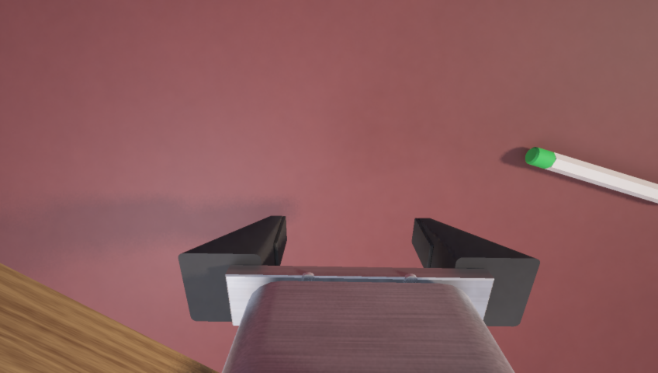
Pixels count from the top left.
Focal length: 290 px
Tell me the distance between the camera and point (351,62). Use metres.
Answer:
The camera is 0.167 metres from point (351,62).
Estimate the true distance between point (3,71) and point (351,62). Use metres.
Answer:
roughly 0.217 metres
How far into the scene is the pencil at (592,173), counting from the camera (metres)?
Answer:
Maybe 0.173 metres.
How much farther into the scene does point (645,223) lie than point (453,64) (metres)?
Answer:
Estimated 0.029 metres.
